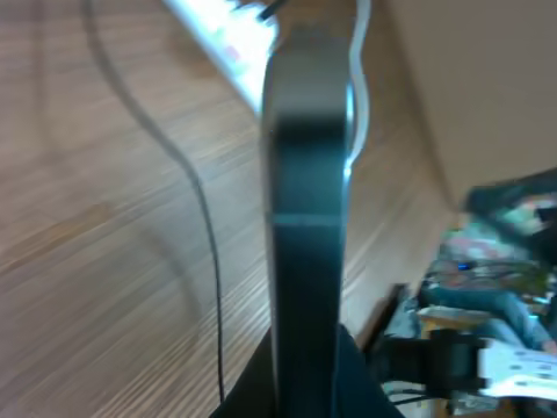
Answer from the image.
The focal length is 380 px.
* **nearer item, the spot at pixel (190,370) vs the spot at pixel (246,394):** the spot at pixel (246,394)
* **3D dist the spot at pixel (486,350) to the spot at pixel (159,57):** 49.8 cm
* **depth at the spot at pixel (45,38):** 30.4 cm
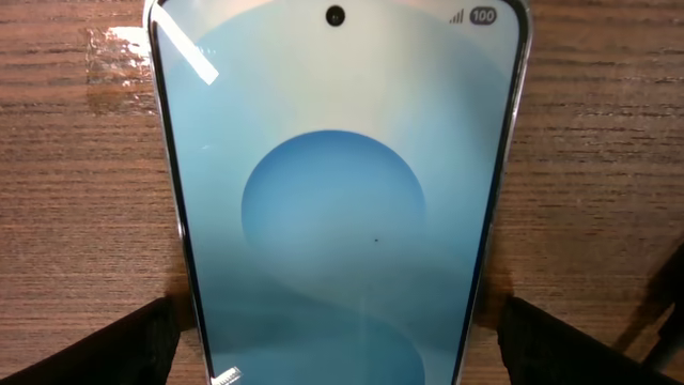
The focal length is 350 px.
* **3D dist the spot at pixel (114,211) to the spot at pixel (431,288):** 8.3 cm
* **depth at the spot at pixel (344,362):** 10.0 cm
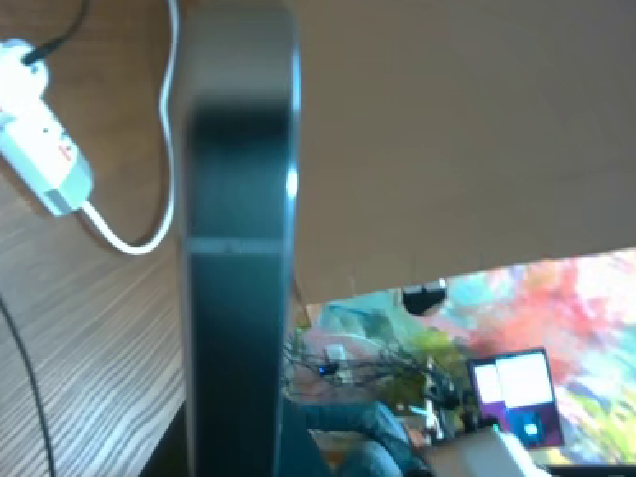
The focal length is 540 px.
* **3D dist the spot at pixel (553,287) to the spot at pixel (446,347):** 50.2 cm
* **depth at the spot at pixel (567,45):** 80.9 cm
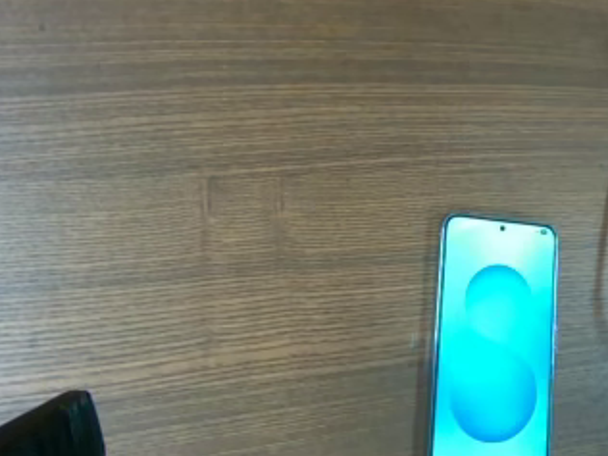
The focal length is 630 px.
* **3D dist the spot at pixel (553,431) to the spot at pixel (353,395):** 12.0 cm
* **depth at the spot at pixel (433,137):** 34.8 cm
